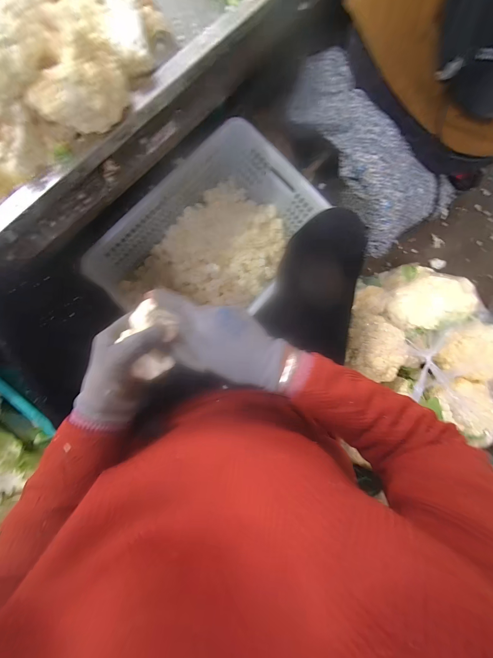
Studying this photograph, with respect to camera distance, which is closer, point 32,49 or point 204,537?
point 204,537

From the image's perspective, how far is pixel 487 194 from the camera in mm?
1033

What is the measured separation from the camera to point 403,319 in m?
0.589

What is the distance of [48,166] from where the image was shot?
1.202ft

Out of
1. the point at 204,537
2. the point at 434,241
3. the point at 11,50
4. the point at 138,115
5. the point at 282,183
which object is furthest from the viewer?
the point at 434,241

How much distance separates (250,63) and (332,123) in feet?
0.703

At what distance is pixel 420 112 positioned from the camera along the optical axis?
0.485m

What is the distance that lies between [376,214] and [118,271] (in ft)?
2.109

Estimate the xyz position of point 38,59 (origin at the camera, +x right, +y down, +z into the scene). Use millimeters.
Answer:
(-244, -317, 304)

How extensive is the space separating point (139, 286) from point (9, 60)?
1.651 feet

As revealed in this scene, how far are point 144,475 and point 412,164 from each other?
28.68 inches

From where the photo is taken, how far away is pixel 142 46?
14.75 inches

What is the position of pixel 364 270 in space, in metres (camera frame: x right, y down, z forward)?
(0.440, -0.218, 0.965)

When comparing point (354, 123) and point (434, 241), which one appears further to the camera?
point (434, 241)

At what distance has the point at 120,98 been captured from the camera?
36.2 cm

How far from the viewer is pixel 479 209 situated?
40.77 inches

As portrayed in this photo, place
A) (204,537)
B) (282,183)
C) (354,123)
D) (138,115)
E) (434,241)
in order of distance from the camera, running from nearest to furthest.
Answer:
(204,537) → (138,115) → (354,123) → (282,183) → (434,241)

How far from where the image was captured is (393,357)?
1.814 feet

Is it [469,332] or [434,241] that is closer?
[469,332]

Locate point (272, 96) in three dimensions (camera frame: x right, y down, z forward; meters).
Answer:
(0.075, -0.683, 0.761)

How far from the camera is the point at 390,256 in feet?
3.141

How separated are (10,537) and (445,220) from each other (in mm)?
1405

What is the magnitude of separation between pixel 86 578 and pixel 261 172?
0.794m
